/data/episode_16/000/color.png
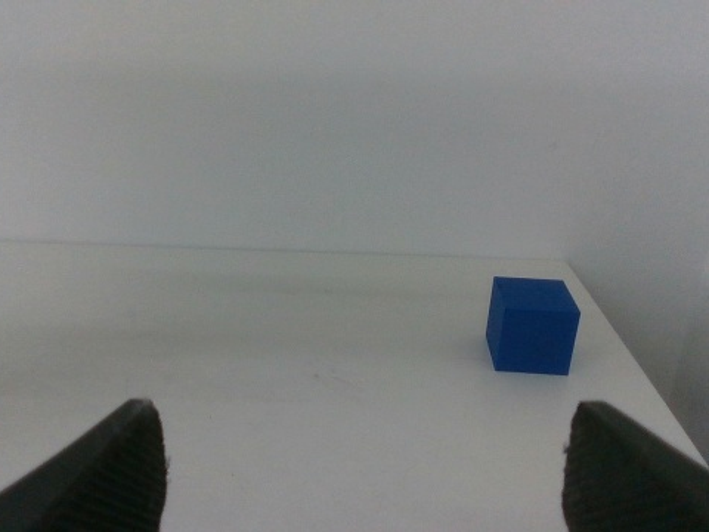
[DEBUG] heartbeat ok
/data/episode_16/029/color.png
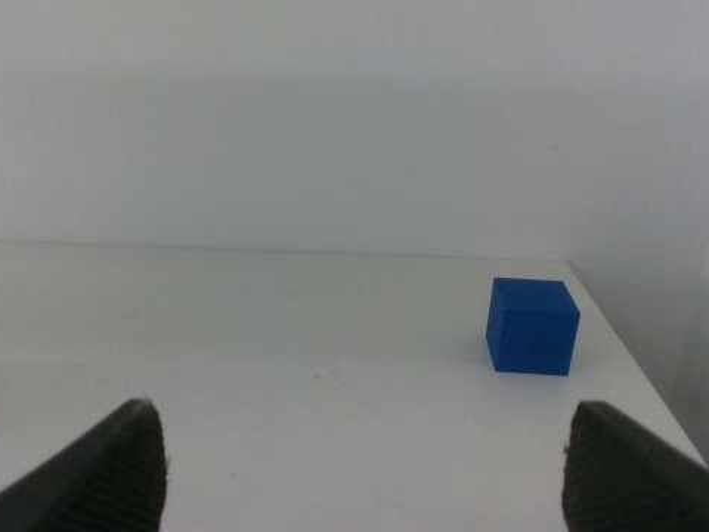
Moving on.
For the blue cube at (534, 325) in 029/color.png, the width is 6.1cm.
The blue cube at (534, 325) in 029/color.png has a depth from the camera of 46.7cm.
